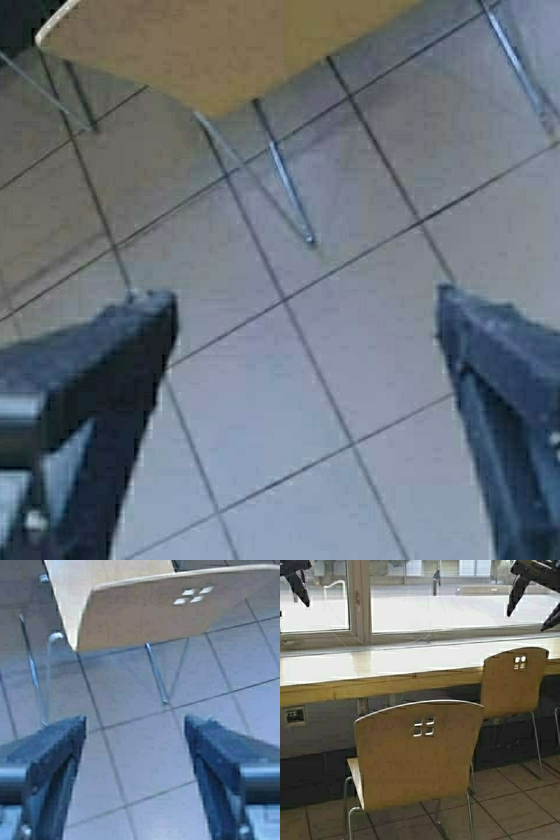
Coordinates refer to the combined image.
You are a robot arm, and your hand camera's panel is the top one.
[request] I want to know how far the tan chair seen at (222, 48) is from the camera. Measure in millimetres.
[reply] About 735 millimetres.
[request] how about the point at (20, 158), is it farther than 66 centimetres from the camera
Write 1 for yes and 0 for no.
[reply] 1
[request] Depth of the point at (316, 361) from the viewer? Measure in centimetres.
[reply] It's roughly 132.0 centimetres from the lens.
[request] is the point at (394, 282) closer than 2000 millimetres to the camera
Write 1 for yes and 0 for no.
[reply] 1
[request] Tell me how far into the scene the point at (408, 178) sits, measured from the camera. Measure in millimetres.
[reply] It's 1297 millimetres away.
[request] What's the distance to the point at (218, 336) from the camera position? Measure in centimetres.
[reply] It's 139.8 centimetres away.
